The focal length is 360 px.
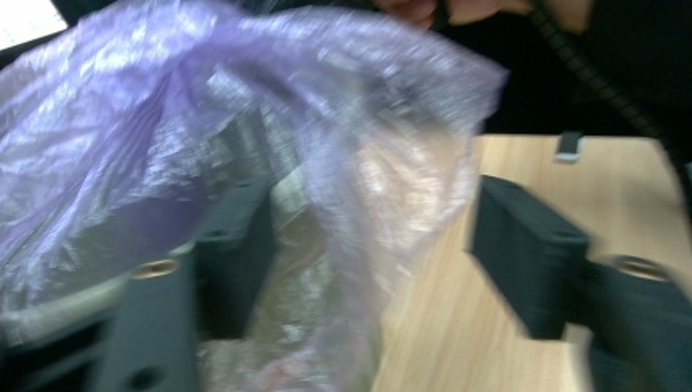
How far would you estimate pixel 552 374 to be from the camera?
0.230 meters

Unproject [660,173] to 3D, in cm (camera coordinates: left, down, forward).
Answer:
(-30.6, -2.2, 34.2)

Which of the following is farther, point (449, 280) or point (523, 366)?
point (449, 280)

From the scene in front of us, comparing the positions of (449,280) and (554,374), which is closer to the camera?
(554,374)

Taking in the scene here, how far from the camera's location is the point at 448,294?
29.5 cm

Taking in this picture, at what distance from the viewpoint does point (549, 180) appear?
37.2 cm

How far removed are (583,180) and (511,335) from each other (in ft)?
0.653

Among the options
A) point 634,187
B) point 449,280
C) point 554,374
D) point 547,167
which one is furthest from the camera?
point 547,167

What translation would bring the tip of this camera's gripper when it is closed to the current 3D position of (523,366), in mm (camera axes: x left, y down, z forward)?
(-110, 108, 124)

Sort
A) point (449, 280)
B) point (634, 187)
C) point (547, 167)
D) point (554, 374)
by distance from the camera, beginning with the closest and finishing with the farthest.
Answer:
point (554, 374)
point (449, 280)
point (634, 187)
point (547, 167)

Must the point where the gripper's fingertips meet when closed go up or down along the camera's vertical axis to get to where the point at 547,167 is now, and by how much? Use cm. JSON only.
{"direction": "up", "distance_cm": 3.9}

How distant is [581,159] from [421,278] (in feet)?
0.764

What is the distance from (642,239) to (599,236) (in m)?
0.029

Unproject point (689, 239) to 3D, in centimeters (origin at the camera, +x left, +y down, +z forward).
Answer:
(-27.5, 3.4, 28.2)

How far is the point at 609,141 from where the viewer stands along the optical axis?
39.8 centimetres

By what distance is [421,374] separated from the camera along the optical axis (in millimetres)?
250

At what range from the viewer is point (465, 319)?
0.901 ft

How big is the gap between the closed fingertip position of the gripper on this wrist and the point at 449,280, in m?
0.219

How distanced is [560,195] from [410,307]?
0.638 ft

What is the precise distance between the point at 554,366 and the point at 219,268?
0.819ft

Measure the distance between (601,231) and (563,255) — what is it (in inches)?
11.59

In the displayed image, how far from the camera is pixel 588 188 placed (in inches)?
13.79

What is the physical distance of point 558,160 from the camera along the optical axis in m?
0.392

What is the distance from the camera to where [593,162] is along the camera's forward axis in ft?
1.239

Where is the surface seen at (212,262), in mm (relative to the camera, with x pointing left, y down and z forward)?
(27, 14, 73)

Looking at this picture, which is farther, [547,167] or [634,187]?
[547,167]
